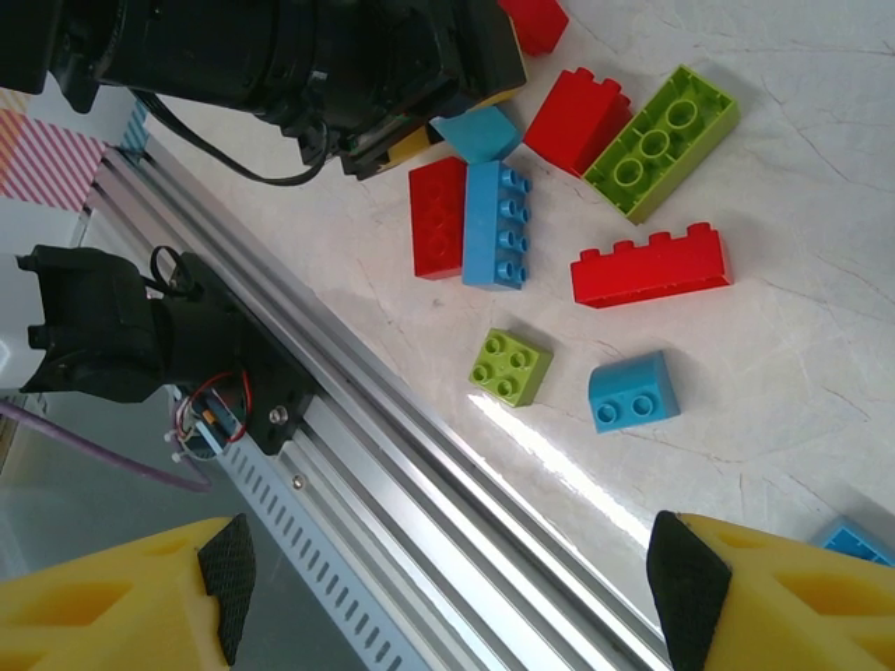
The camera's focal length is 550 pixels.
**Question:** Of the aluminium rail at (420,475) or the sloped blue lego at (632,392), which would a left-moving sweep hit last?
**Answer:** The aluminium rail.

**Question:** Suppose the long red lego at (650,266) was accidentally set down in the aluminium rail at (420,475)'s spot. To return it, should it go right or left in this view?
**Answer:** Right.

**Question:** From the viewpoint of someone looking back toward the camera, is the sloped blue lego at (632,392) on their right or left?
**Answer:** Left.

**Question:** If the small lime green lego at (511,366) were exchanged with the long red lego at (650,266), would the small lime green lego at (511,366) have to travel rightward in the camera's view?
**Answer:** Yes.

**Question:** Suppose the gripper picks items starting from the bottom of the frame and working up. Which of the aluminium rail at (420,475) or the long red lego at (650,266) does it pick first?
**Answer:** The aluminium rail.

